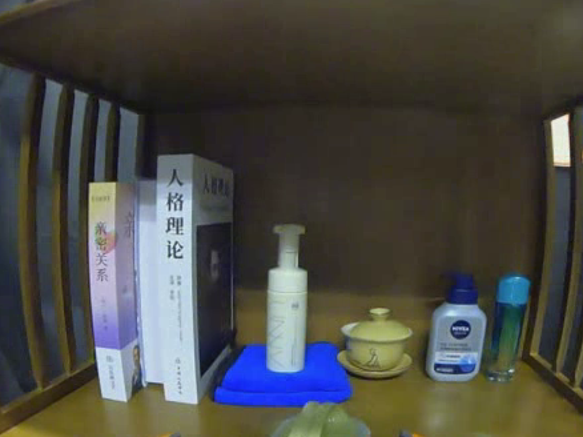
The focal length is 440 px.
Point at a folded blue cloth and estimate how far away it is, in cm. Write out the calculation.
Pixel: (284, 381)
Edge pixels: (224, 377), (347, 373)
Apparent span = sqrt((347 - 224)^2 + (377 - 373)^2) = 123 px
Actual span ≈ 12.2 cm
Depth = focal length * actual span / apparent span = 440 * 12.2 / 123 = 43.6 cm
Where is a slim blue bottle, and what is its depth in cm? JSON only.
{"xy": [506, 324], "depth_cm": 44.3}
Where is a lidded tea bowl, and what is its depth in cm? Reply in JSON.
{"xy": [374, 343], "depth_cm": 45.7}
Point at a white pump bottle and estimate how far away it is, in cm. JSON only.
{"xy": [286, 300], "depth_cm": 45.4}
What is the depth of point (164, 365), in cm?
39.4
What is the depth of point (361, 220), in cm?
54.2
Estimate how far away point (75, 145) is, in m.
0.399
